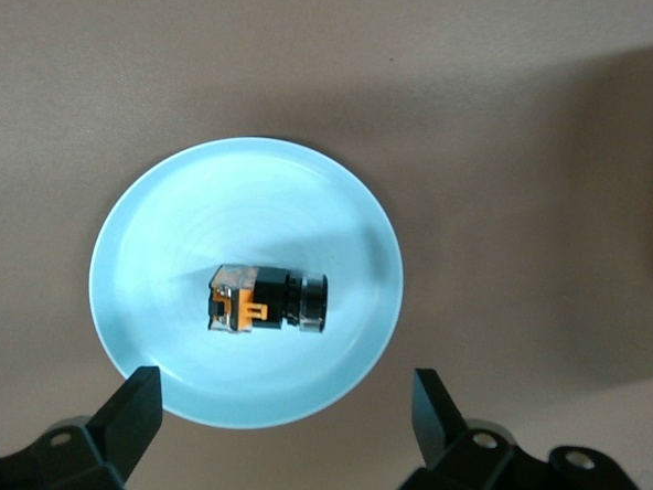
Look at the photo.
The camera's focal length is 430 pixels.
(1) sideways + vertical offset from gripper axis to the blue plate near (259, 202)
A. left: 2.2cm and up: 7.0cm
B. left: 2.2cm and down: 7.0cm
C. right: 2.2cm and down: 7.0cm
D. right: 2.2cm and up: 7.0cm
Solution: A
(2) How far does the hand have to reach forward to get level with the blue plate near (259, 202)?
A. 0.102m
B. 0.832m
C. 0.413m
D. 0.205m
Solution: A
